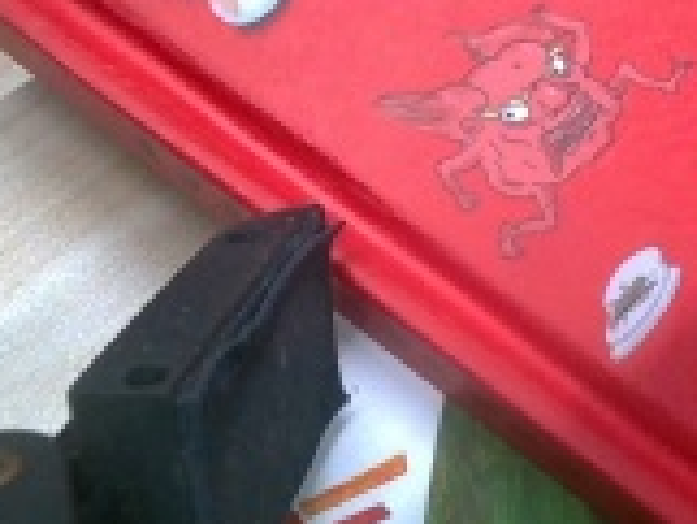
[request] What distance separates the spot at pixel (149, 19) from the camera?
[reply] 10.2 cm.
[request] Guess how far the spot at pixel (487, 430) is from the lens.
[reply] 10.7 cm.
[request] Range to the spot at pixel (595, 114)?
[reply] 9.7 cm.
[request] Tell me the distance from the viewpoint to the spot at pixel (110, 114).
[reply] 10.5 cm.
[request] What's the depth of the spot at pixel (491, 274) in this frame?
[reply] 9.4 cm.
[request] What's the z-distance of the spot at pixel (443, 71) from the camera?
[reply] 9.9 cm.
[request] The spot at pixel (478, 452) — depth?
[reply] 11.1 cm.
